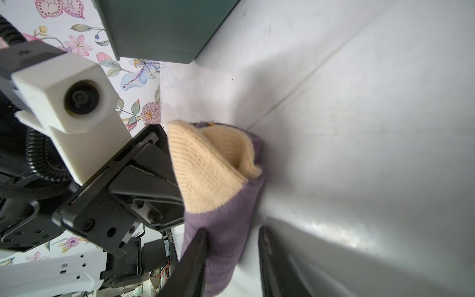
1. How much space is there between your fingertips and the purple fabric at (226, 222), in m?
The purple fabric at (226, 222) is 0.015 metres away.
